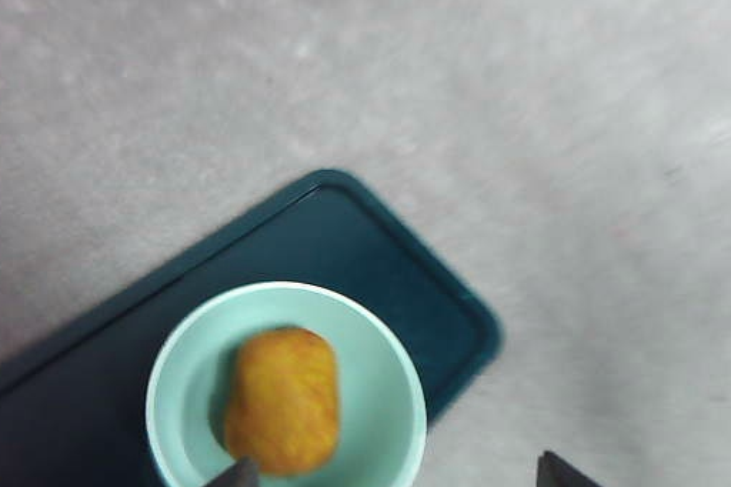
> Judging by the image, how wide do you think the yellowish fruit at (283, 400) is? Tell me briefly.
Probably around 5.3 centimeters.
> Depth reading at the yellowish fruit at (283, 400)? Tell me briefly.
Roughly 30.1 centimeters.
